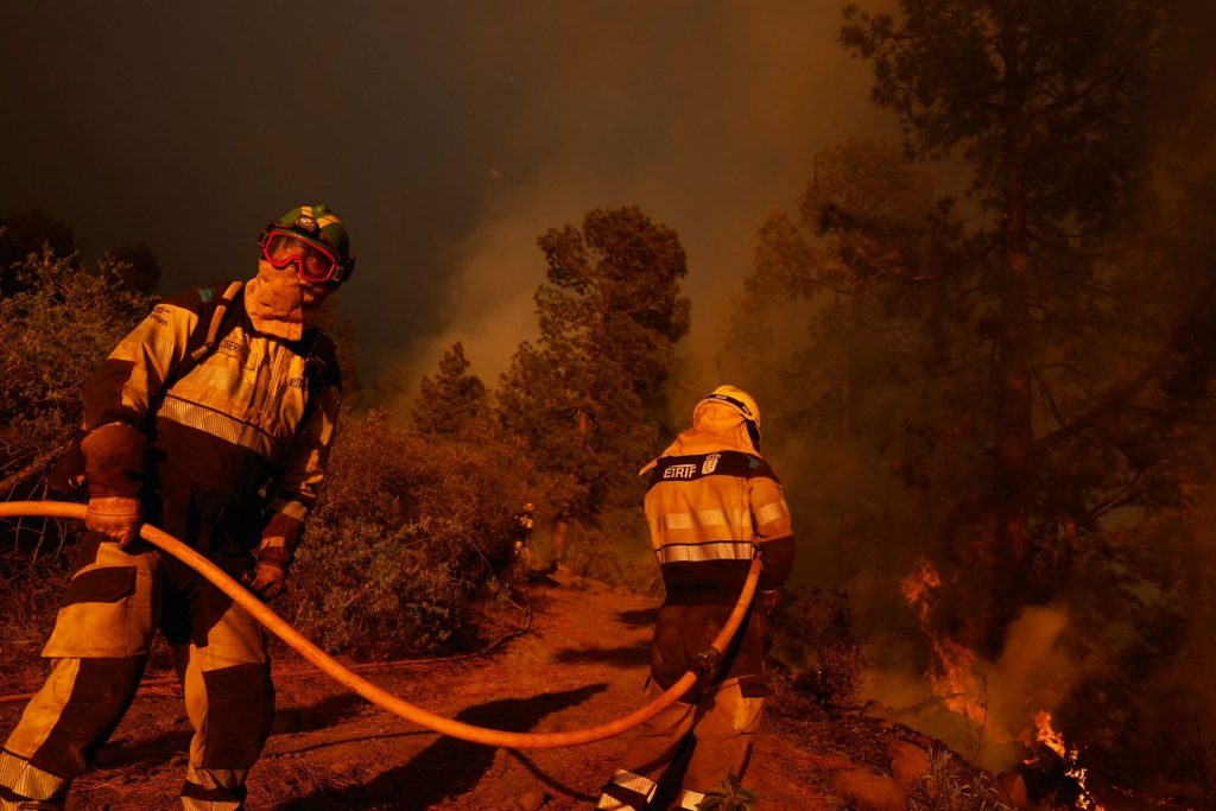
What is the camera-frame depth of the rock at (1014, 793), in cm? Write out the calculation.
Edge pixels: (1017, 772), (1017, 810)
Physical size parallel to the image plane: about 31.5 cm
Size in pixels = 810 - 772 = 38 px
Focal length: about 690 px
Distance from the camera = focal length * physical size / size in pixels = 690 * 31.5 / 38 = 572.0 cm
